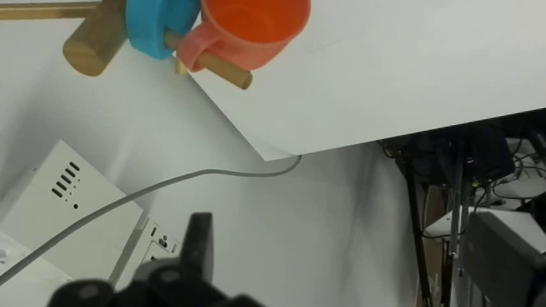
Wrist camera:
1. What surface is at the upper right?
A plain white surface
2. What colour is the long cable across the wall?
The cable is grey.
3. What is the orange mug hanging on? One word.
Peg
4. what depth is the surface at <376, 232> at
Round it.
It's about 139 cm away.
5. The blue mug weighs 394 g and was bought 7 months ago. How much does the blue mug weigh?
394 g
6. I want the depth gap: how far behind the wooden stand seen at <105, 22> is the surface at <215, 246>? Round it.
Estimated 56 cm.
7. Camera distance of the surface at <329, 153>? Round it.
The surface at <329, 153> sits about 120 cm away.
